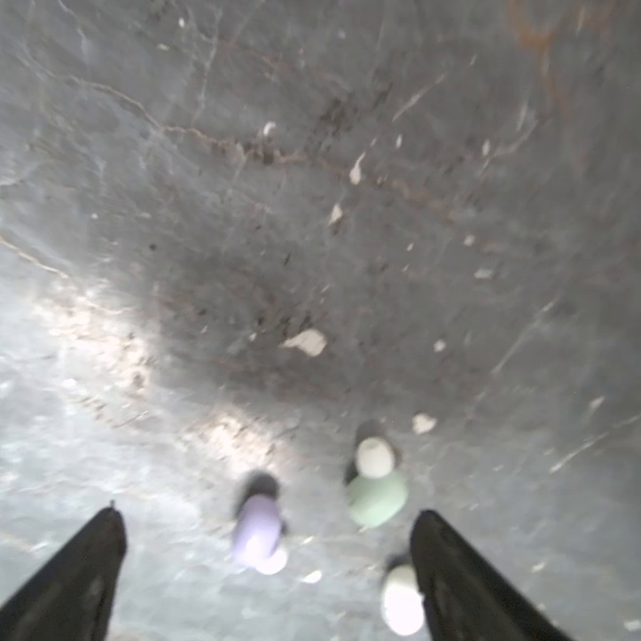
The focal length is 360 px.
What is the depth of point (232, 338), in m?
0.118
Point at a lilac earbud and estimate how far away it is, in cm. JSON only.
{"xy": [258, 528], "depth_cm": 12.5}
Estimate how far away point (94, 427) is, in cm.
12.1
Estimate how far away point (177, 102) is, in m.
0.101
